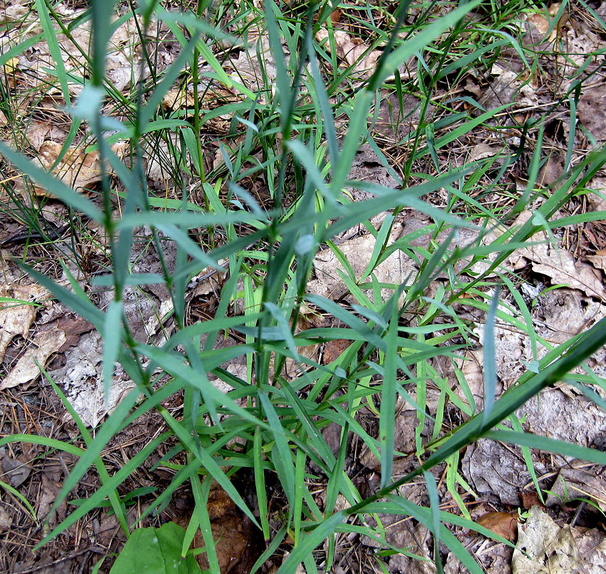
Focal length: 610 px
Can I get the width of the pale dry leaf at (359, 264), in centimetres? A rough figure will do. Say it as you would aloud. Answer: five centimetres
